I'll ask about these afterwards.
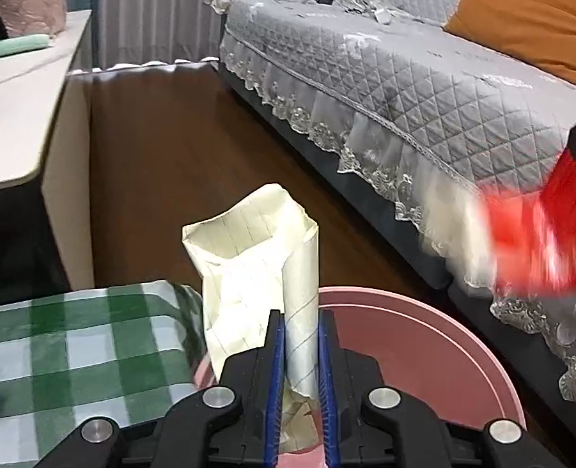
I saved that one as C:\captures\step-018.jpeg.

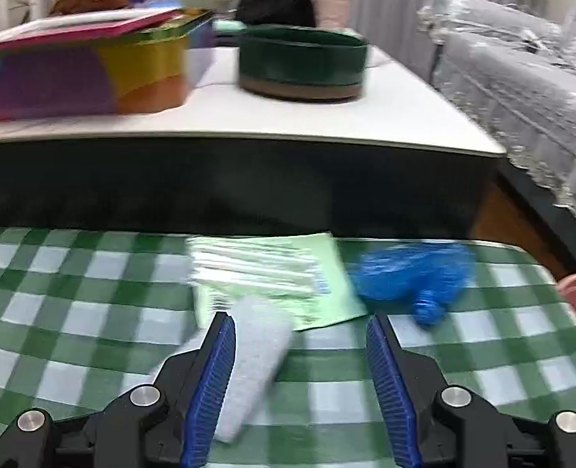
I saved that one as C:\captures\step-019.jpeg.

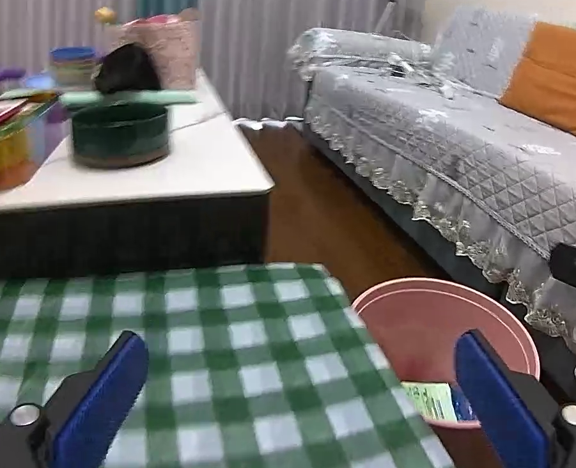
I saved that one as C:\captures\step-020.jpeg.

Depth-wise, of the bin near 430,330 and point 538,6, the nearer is the bin near 430,330.
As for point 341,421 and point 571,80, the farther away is point 571,80.
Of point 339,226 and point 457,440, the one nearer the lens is point 457,440.
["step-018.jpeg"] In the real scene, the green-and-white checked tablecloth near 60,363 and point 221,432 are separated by 196 millimetres, point to point.
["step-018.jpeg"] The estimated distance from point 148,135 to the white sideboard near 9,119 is 1011 millimetres.
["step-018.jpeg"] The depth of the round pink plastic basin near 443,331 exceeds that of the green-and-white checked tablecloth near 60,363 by 112 millimetres.
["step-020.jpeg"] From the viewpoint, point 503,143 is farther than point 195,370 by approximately 408 millimetres.
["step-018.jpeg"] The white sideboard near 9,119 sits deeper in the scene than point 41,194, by 47 millimetres.
